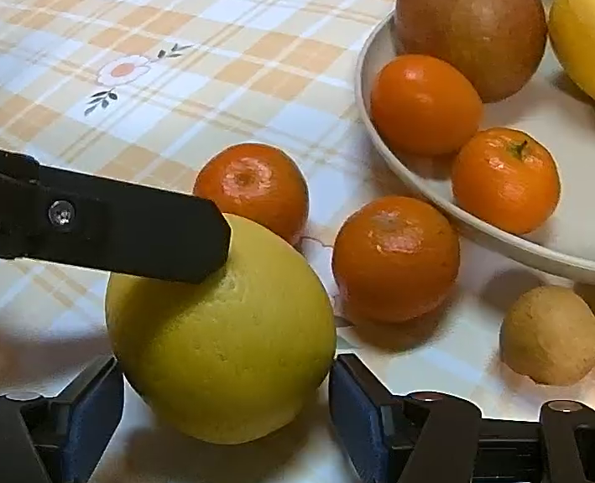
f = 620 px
### The spot at pixel (211, 390) nearer to the lens than the spot at pixel (472, 75)? Return a boolean.
True

### Give me the range from the camera to the spot at pixel (258, 23). I need it in m. Digits only.
0.333

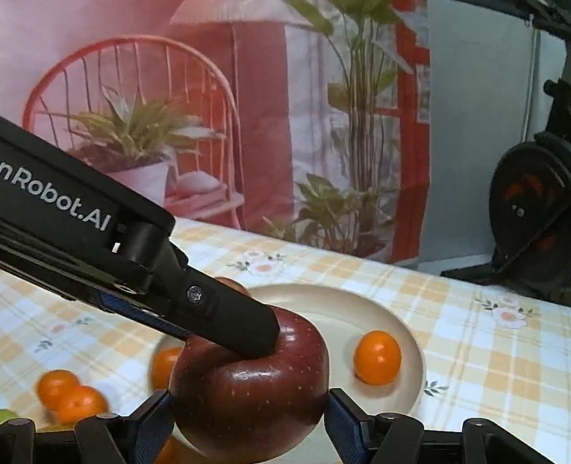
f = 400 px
### The spot at pixel (147, 126) nearer to the lens than the spot at pixel (346, 162)? Return a boolean.
True

### Give me the range from the camera to the spot at pixel (136, 367). I need it in m. Digits only.
0.299

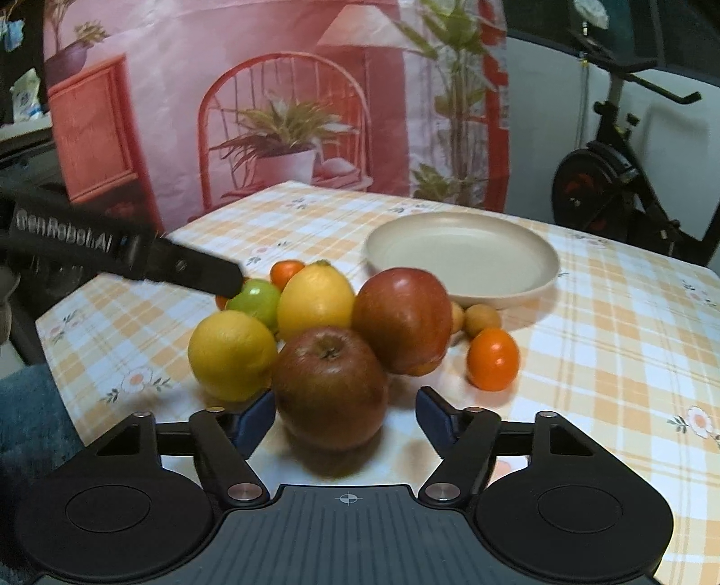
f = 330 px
### The spot at pixel (518, 408) nearer to the lens than the spot at pixel (75, 187)? Return a boolean.
True

### Give me the range from the camera to the spot at pixel (209, 45). I need it in m. Digits only.
0.501

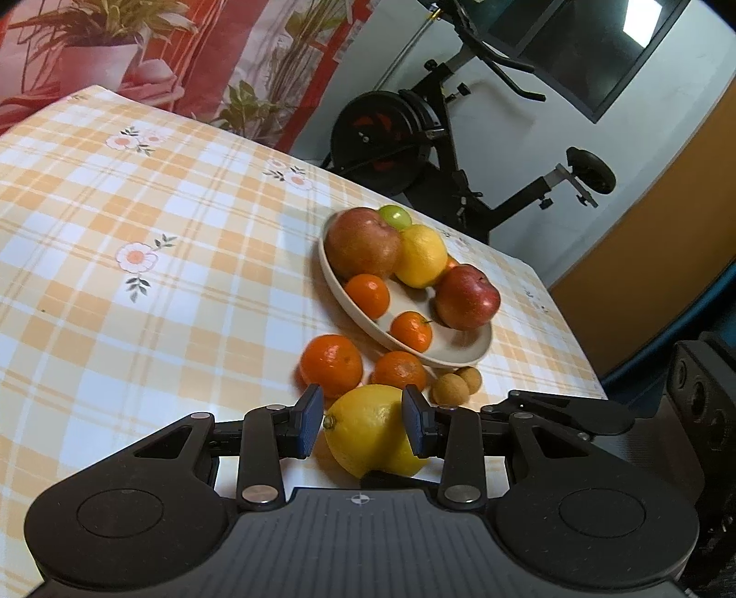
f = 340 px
### The spot at pixel (300, 336) nearer to the lens than the spot at pixel (406, 31)? Return a boolean.
True

### Give me the range from the camera to the spot at pixel (134, 548). I need it in m. Digits only.
0.038

